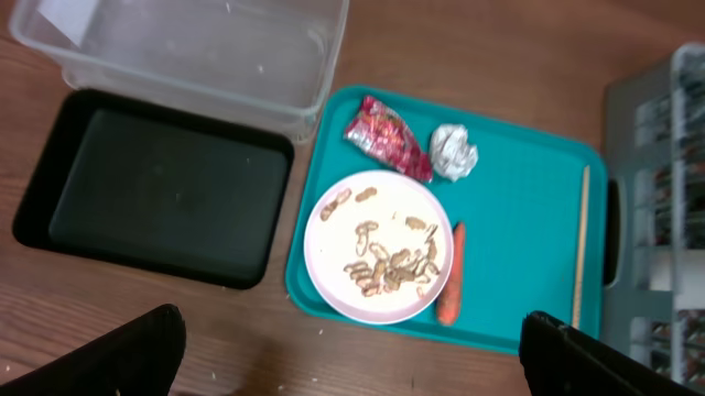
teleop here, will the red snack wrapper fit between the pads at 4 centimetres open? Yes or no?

No

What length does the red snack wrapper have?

12.1 centimetres

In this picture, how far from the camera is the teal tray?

49.6 centimetres

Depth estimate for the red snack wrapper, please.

47.1 centimetres

